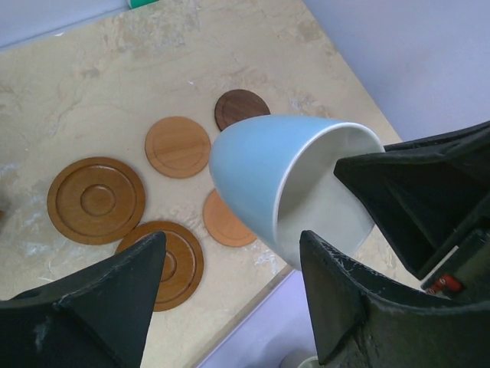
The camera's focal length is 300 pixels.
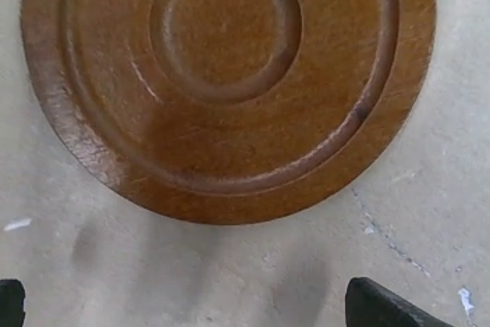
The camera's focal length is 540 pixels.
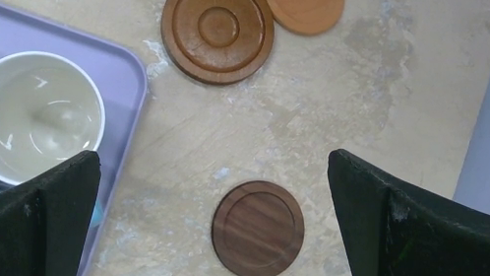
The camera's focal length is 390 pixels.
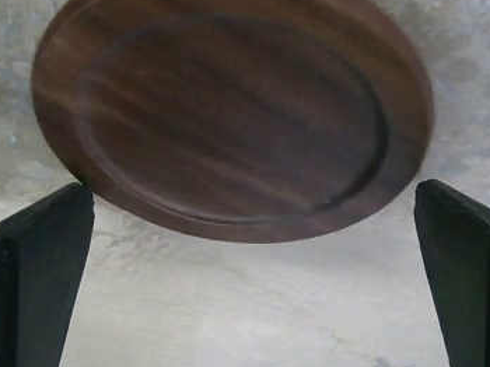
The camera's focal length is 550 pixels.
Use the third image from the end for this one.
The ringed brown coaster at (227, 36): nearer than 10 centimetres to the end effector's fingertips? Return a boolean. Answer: true
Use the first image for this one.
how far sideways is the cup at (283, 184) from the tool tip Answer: 2.4 centimetres to the right
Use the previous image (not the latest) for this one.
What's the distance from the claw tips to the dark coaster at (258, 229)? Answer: around 23.1 centimetres
